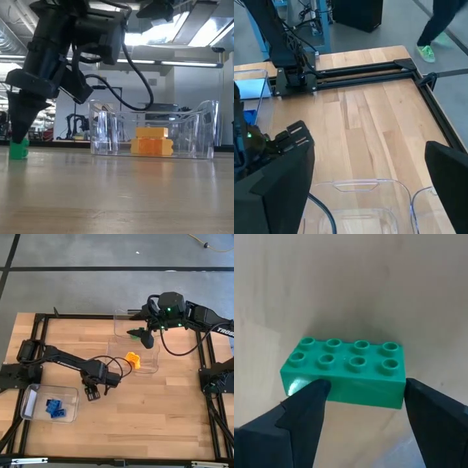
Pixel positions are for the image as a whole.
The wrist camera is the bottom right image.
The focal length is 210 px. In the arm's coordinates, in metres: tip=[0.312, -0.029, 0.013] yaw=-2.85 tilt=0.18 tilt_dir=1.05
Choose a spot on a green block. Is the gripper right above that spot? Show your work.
Green block: at (346, 366)
Spot straight below the gripper: (364, 389)
Gap right in the picture ≈ -0.010 m
Gap up in the picture ≈ 0.011 m
Picture right, in the arm's axes = (cos(yaw), sin(yaw)) = (cos(-2.85), sin(-2.85)) = (-0.958, -0.287)
Picture up, in the arm's axes = (-sin(yaw), cos(yaw)) = (0.287, -0.958)
Move = gap right × picture right + gap up × picture up = -0.010 × (-0.958, -0.287) + 0.011 × (0.287, -0.958) = (0.013, -0.008) m
Goal = tip + move = (0.312, -0.029) + (0.013, -0.008) = (0.325, -0.037) m
Distance to move = √(0.013² + (-0.008)²) = 0.015 m
Lined up (within 0.02 m)? 0.015 < 0.02, so yes
